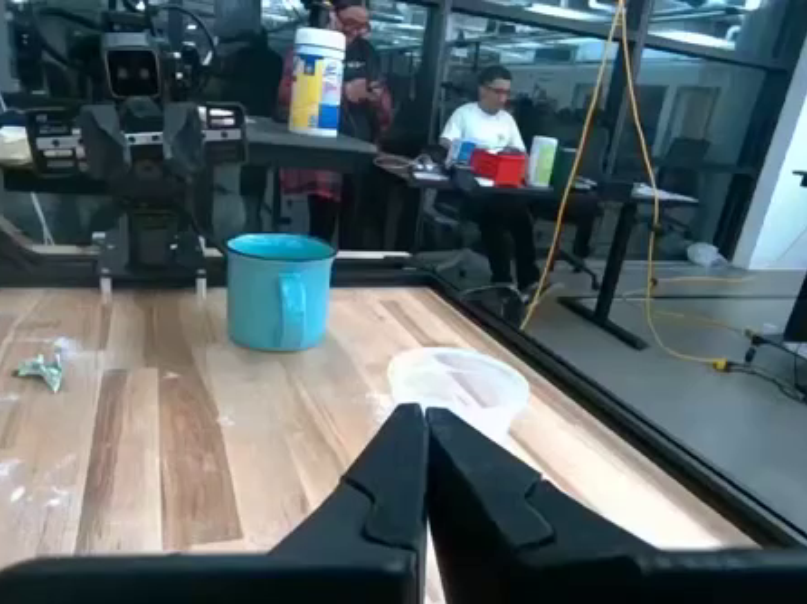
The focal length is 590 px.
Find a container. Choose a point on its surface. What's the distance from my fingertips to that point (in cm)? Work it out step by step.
Where the fingertips would meet: at (432, 428), depth ≈ 10.9 cm
Container: at (319, 44), depth ≈ 125.2 cm
Ahead = object depth − fingertip depth = 125.2 − 10.9 = 114.3 cm
Right of the fingertips ≈ -13.1 cm
Down from the fingertips ≈ -62.8 cm
Distance = √(ahead² + right² + down²) = √(114.3² + (-13.1)² + (-62.8)²) = 131.1 cm
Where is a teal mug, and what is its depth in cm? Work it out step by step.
Position in the image: (279, 263)
Edge pixels: (228, 292), (328, 292)
Apparent size = 328 − 228 = 100 px
Real size ≈ 9.5 cm
Distance from the camera = focal length × real size ÷ apparent size = 590 × 9.5 ÷ 100 = 56.0 cm
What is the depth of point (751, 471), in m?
1.96
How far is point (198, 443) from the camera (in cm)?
41.7
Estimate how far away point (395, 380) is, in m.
0.44
